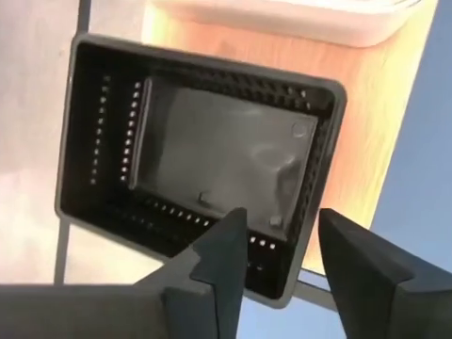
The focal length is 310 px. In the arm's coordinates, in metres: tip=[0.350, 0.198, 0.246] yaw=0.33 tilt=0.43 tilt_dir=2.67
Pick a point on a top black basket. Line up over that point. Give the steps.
Top black basket: at (209, 169)
Going straight down, the gripper lands at: (305, 206)
Gap right in the image: about -0.075 m
Gap up in the image: about 0.016 m
Image right, in the arm's axes = (cos(yaw), sin(yaw)) = (cos(0.33), sin(0.33)) = (0.946, 0.324)
Image up, in the arm's axes = (-sin(yaw), cos(yaw)) = (-0.324, 0.946)
Move = gap right * image right + gap up * image up = -0.075 * (0.946, 0.324) + 0.016 * (-0.324, 0.946) = (-0.076, -0.009) m
New position = tip + move = (0.350, 0.198) + (-0.076, -0.009) = (0.274, 0.189) m
Length of the move = sqrt((-0.076)^2 + (-0.009)^2) = 0.077 m
Already lined up (within 0.02 m)? 0.077 >= 0.02, so no
